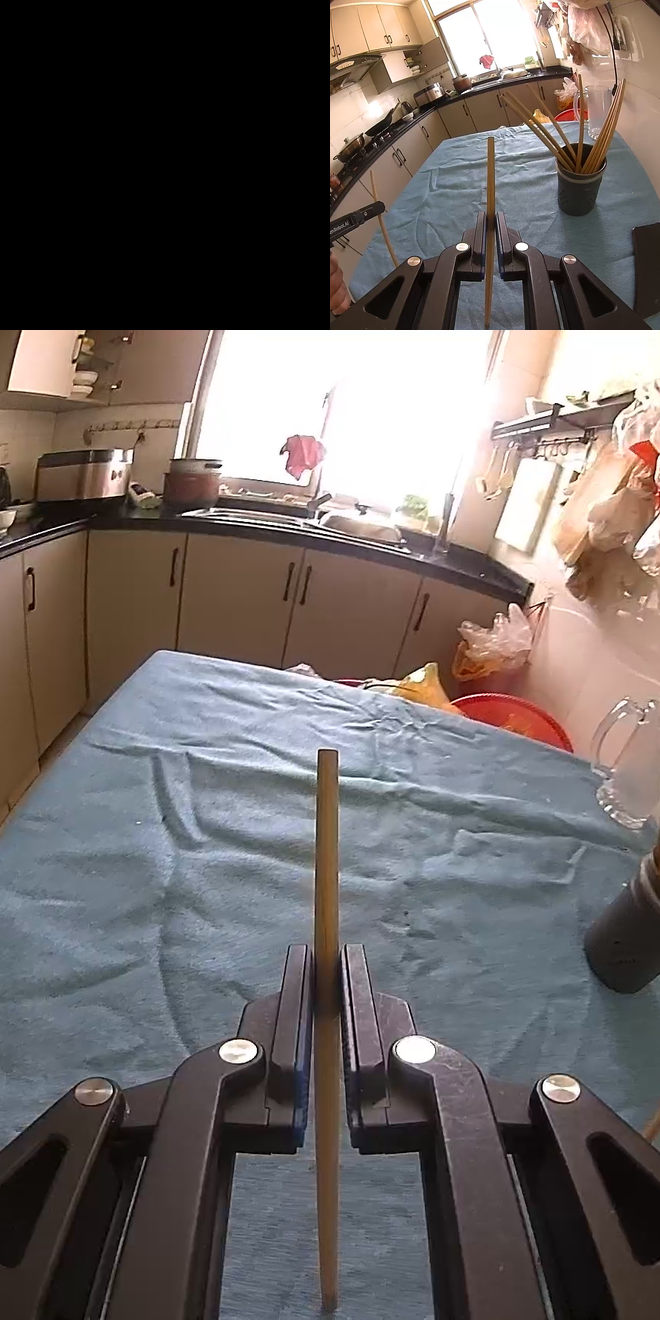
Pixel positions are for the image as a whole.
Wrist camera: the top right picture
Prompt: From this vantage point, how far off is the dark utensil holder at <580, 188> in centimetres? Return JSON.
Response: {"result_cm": 19.4}

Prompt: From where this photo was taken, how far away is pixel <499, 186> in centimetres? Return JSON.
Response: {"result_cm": 35.0}

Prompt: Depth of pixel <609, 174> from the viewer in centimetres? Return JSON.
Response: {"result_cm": 27.8}

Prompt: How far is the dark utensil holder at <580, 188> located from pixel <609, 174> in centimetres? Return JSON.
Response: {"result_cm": 15.9}

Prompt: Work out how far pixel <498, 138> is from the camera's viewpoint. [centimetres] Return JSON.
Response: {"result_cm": 54.7}

